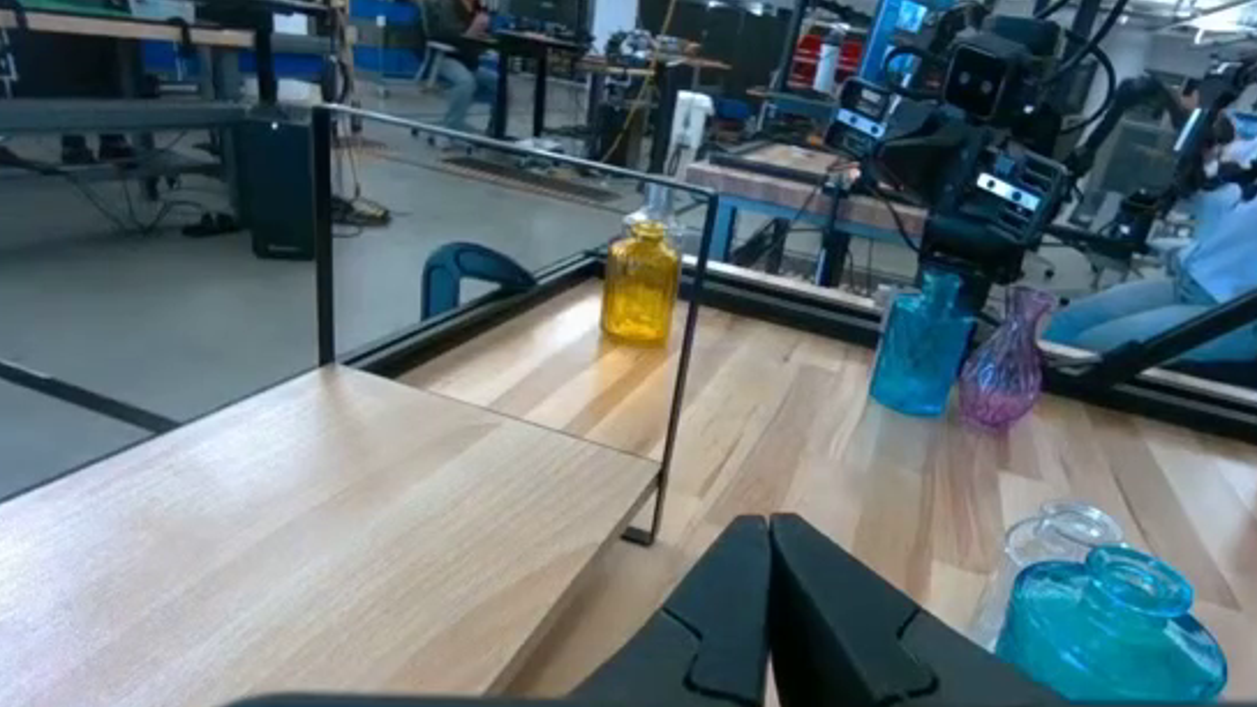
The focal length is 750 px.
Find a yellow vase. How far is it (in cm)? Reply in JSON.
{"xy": [641, 283], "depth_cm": 63.1}
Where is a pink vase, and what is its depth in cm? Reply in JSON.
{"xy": [1001, 380], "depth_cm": 58.4}
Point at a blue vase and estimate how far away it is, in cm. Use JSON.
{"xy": [1103, 636], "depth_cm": 24.2}
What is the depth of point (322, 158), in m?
0.363
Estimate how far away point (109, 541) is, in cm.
26.4
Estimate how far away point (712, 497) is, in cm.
44.4
